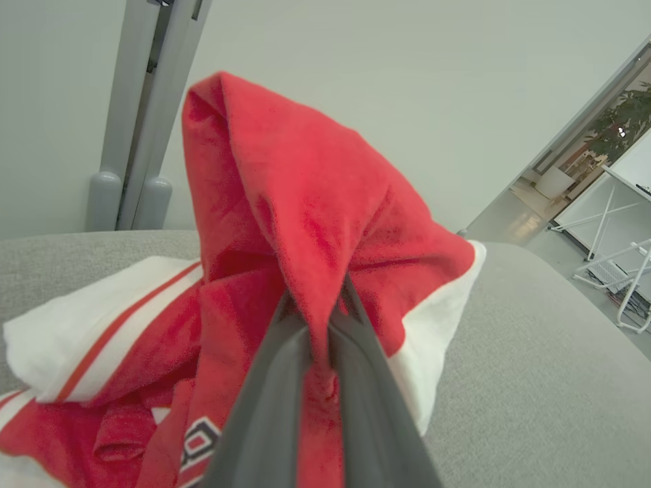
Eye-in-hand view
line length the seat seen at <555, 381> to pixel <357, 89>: 0.47 m
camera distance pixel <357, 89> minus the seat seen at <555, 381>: 0.16 m
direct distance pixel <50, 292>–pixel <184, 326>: 0.12 m
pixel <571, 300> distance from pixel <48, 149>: 0.84 m
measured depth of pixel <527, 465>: 0.26 m
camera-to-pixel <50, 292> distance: 0.18 m
